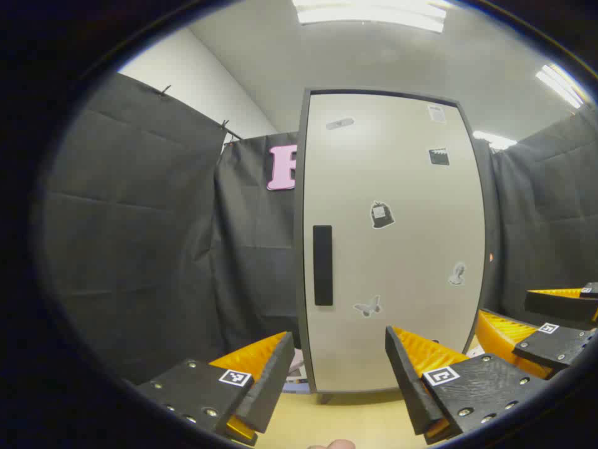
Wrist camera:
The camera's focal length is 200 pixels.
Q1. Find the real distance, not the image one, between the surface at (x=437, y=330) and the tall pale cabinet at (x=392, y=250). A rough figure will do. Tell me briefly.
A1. They're about 9 inches apart.

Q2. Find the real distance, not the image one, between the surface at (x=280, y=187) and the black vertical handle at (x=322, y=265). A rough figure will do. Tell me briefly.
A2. They're about 34 inches apart.

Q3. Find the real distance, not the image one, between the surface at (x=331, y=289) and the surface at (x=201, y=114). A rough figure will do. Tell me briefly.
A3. They're about 53 inches apart.

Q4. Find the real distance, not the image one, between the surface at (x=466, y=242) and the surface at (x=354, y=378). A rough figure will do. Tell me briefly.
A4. They're about 16 inches apart.

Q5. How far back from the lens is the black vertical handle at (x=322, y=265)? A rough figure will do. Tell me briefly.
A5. About 13 inches.

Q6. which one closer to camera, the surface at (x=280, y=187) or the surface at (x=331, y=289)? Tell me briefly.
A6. The surface at (x=331, y=289) is the nearer one.

